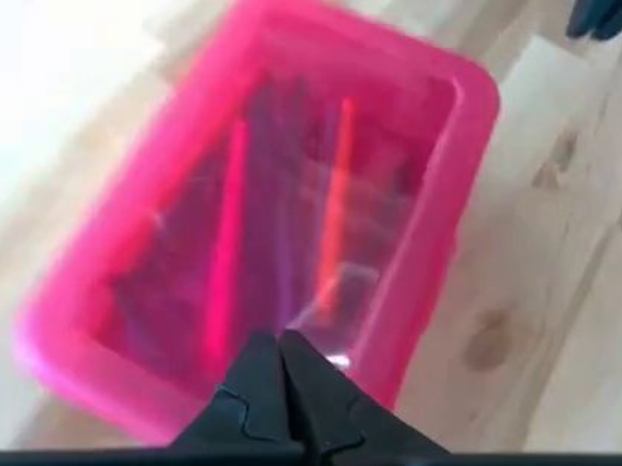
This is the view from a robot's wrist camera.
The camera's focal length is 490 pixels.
Projected onto the approach axis, the distance from the fingertips to the school supplies @ (x=334, y=178) comes to 16.4 cm.
To line up with the school supplies @ (x=334, y=178), the gripper must shift right.
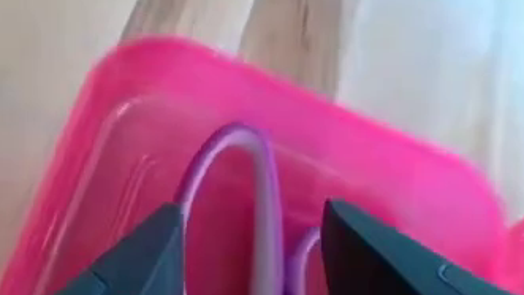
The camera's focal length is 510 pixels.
Projected onto the approach axis, the distance from the fingertips to the box @ (x=163, y=132) comes to 7.7 cm.
To line up with the box @ (x=163, y=132), the gripper must shift left.
